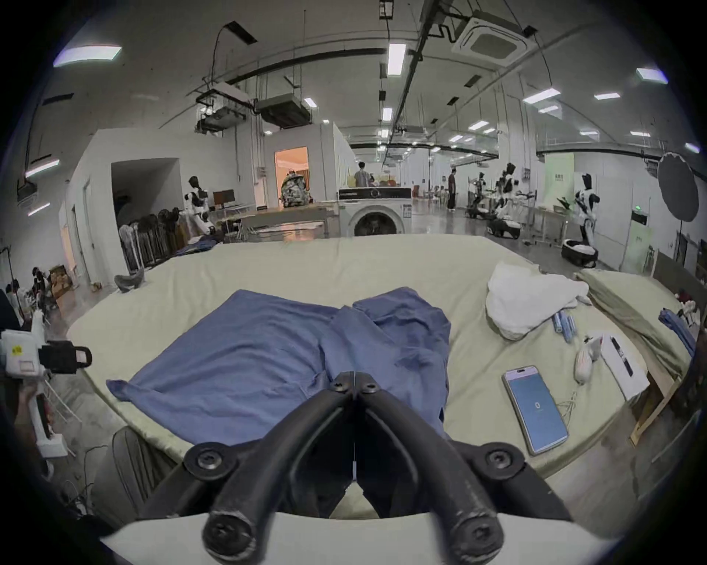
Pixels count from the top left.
In this photo, of the point at (456, 357) and the point at (379, 125), the one closer to the camera is the point at (456, 357).
In this photo, of the point at (321, 304) and the point at (272, 227), the one closer to the camera is the point at (321, 304).
In this photo, of the point at (260, 166) and the point at (217, 204), the one closer to the camera is the point at (217, 204).
The point at (291, 391) sits 0.28 metres from the camera.
